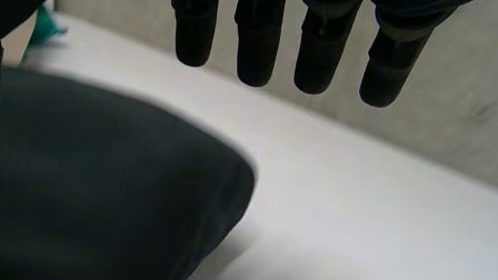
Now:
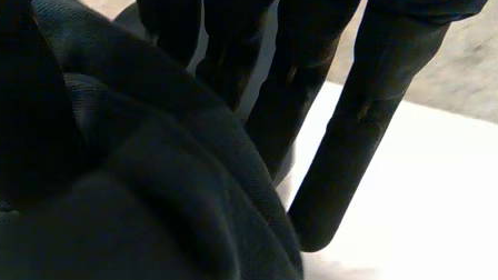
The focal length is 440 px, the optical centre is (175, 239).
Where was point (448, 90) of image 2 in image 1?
[450, 147]
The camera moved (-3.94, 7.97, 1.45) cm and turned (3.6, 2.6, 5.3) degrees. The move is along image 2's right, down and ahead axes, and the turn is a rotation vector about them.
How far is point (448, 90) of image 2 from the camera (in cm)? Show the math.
Same point in image 1: (450, 147)
Lens distortion: small
With the camera's turn undone = (450, 147) rotated by (-3.6, -2.6, -5.3) degrees = (412, 154)
Parallax in y = 154 - 90 = 64 px
Pixels from centre = 154 - 239 = -85 px
Depth = (focal length * move down - pixels from centre * move ahead) / parallax = (440 * 7.97 - (-85) * 1.45) / 64 = (3506.8 - (-123.25)) / 64 = 3630.05 / 64 = 56.7 cm
